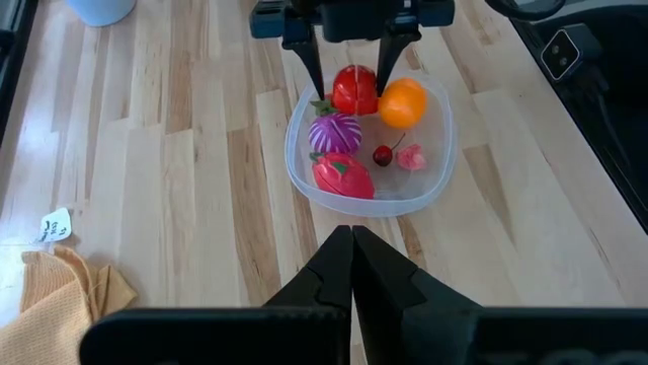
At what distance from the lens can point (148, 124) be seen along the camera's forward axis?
0.435 meters

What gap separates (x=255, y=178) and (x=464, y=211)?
23.4cm

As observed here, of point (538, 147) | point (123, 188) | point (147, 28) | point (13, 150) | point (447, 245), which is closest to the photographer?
point (447, 245)

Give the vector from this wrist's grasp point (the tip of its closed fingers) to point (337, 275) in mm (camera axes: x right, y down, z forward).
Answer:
(-8, 0, -40)

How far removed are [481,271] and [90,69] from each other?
1.948ft

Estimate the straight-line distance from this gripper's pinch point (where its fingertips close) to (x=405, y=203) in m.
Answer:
0.239

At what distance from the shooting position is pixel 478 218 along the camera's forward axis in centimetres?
33.8

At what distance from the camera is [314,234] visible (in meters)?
0.350

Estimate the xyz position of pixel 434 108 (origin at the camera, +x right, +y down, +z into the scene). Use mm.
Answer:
(131, -92, 396)

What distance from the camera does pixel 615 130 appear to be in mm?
349

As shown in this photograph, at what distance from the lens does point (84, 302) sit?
13.20 inches

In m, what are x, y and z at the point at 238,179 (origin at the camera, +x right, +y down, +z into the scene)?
(-0.104, -0.006, 0.386)

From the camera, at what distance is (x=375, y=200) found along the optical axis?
35.7 centimetres

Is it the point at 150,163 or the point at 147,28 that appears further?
the point at 147,28

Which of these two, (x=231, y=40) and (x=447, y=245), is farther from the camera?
(x=231, y=40)

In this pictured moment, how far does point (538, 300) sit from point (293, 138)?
30.4 centimetres

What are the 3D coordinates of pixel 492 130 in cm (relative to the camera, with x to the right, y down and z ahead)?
(19.1, -6.3, 37.6)

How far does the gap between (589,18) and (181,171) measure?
52.2cm

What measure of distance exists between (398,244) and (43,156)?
47.2 cm

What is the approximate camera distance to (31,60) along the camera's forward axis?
20.11 inches

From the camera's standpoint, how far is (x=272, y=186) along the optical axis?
0.378 metres

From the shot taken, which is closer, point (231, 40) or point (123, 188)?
point (123, 188)

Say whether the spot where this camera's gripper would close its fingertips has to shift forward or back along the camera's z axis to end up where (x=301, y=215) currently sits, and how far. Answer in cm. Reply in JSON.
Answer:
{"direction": "forward", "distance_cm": 25.1}

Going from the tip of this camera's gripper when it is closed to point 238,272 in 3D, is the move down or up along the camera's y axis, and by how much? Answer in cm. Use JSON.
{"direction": "down", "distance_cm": 7.2}

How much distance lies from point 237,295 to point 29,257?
0.254 m

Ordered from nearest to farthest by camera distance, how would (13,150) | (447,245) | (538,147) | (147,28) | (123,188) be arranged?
(447,245)
(538,147)
(123,188)
(13,150)
(147,28)

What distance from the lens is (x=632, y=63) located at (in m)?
0.350
